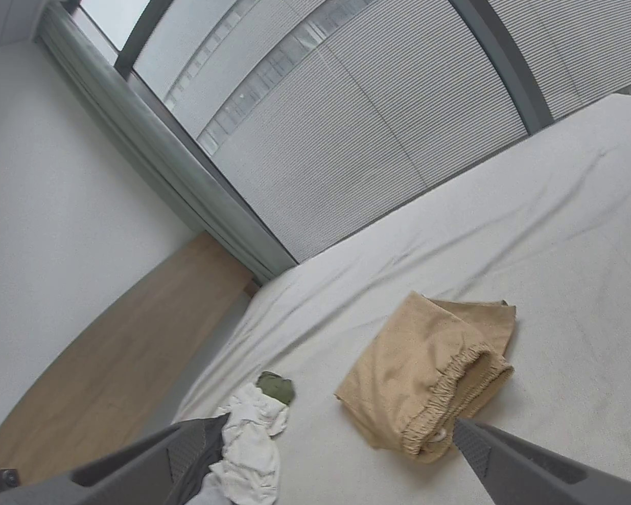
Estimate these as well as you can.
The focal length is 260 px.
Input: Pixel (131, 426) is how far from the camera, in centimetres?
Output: Pixel (131, 426) sits about 71.3 centimetres away.
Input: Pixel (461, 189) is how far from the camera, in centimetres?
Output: Pixel (461, 189) sits about 82.5 centimetres away.
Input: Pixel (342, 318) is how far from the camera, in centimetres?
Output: Pixel (342, 318) sits about 65.4 centimetres away.
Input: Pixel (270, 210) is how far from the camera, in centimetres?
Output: Pixel (270, 210) sits about 147.1 centimetres away.
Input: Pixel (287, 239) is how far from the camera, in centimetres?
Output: Pixel (287, 239) sits about 150.7 centimetres away.
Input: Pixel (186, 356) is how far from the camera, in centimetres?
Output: Pixel (186, 356) sits about 102.3 centimetres away.
